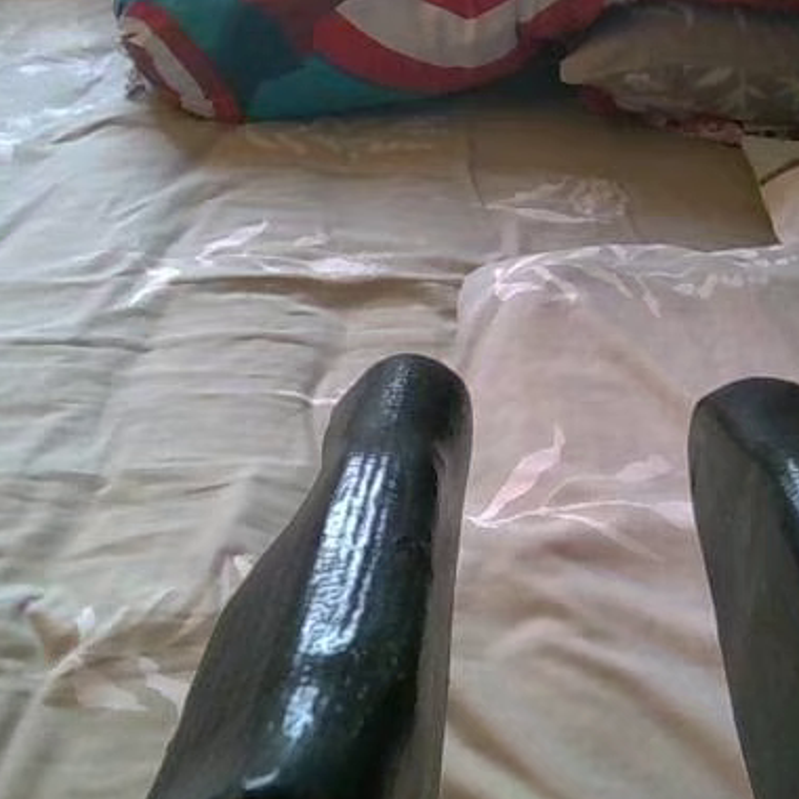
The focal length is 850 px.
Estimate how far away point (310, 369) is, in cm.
62.4
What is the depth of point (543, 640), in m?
0.352
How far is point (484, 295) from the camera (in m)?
0.592
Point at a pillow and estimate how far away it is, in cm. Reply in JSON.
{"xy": [671, 57], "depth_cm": 83.7}
